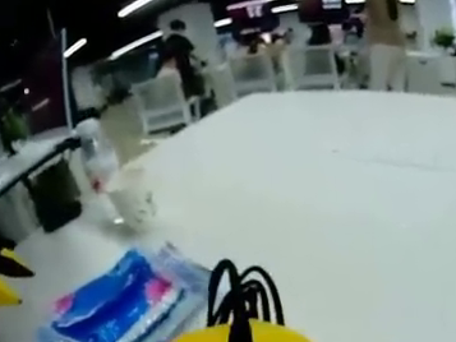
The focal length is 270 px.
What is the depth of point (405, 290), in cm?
20.4
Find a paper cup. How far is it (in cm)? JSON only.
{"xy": [129, 193], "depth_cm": 35.1}
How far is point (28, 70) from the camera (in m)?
0.592
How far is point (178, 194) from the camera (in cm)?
46.9
